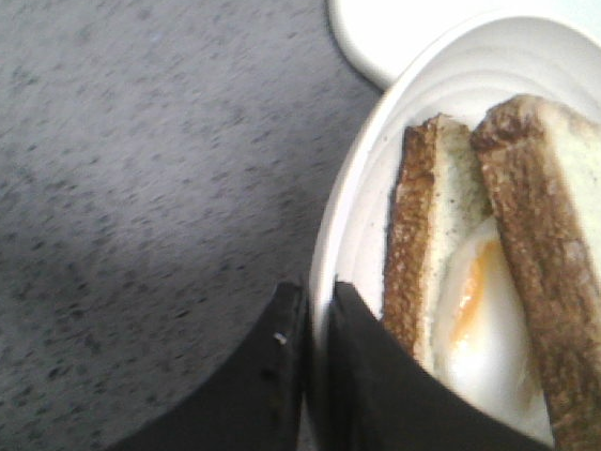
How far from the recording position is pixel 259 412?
7.1 centimetres

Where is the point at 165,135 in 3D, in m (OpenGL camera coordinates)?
(-0.049, 0.033, -0.191)

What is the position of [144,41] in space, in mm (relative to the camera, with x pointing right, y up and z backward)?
(-57, 68, -192)

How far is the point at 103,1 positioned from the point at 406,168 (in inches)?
4.78

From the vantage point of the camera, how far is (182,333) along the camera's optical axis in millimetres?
184

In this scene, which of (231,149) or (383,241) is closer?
(383,241)

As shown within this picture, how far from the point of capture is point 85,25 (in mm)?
179

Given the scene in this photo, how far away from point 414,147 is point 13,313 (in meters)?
0.130

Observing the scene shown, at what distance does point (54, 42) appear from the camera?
0.567 ft

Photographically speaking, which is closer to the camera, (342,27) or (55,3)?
(55,3)

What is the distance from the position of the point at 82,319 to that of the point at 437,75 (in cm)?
13.6

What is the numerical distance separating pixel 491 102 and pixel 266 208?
0.305 feet

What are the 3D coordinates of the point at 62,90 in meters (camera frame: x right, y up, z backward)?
(-0.078, 0.044, -0.173)

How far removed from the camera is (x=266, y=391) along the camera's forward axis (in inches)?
3.04

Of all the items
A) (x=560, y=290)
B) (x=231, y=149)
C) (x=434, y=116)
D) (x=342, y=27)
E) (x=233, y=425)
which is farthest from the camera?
(x=342, y=27)

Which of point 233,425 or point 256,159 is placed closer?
point 233,425

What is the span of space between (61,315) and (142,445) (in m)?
0.114

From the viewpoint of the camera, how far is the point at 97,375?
16.8cm

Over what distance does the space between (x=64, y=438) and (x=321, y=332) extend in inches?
3.76

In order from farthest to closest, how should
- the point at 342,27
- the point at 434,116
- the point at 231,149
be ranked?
the point at 342,27, the point at 231,149, the point at 434,116

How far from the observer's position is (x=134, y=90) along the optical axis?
18.7 centimetres

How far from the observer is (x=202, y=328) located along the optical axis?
18.8 cm

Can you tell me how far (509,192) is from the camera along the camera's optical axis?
15.5 cm
